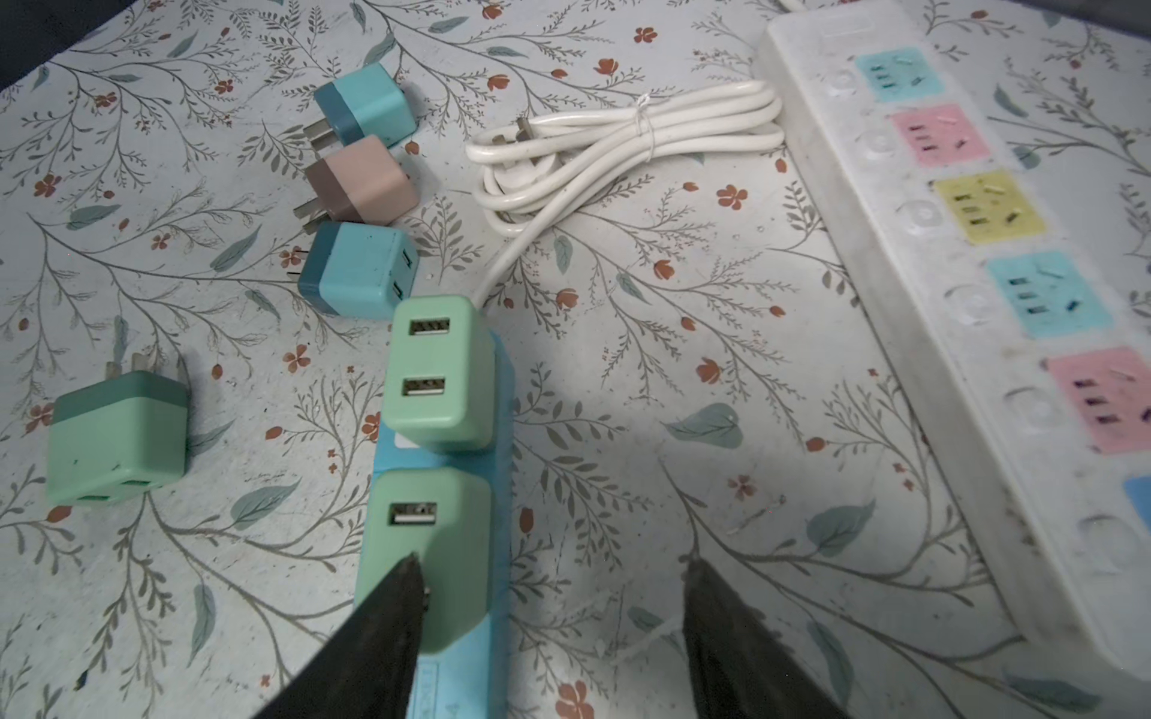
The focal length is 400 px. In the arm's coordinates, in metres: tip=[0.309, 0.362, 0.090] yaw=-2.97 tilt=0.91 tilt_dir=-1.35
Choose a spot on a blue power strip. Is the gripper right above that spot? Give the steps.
Blue power strip: at (464, 685)
Where the gripper would land: (562, 569)
Offset right in the image ≈ -0.031 m
Offset up in the image ≈ -0.030 m
Image right, in the arm's axes = (cos(yaw), sin(yaw)) = (cos(-2.97), sin(-2.97)) = (-0.985, -0.171)
Image up, in the arm's axes = (-sin(yaw), cos(yaw)) = (0.171, -0.985)
Move = offset right × image right + offset up × image up = -0.031 × (-0.985, -0.171) + (-0.030) × (0.171, -0.985) = (0.025, 0.035) m
Target = tip + move = (0.309, 0.362) + (0.025, 0.035) = (0.334, 0.397) m
Distance to move = √(0.025² + 0.035²) = 0.043 m
Lined up (within 0.02 m)? 0.043 ≥ 0.02, so no
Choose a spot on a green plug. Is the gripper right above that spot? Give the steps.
Green plug: at (430, 536)
Where the gripper would land: (562, 569)
Offset right in the image ≈ -0.030 m
Offset up in the image ≈ 0.009 m
Image right, in the arm's axes = (cos(yaw), sin(yaw)) = (cos(-2.97), sin(-2.97)) = (-0.985, -0.171)
Image up, in the arm's axes = (-sin(yaw), cos(yaw)) = (0.171, -0.985)
Move = offset right × image right + offset up × image up = -0.030 × (-0.985, -0.171) + 0.009 × (0.171, -0.985) = (0.031, -0.004) m
Target = tip + move = (0.309, 0.362) + (0.031, -0.004) = (0.340, 0.358) m
Distance to move = √(0.031² + (-0.004)²) = 0.031 m
Lined up (within 0.02 m)? 0.031 ≥ 0.02, so no
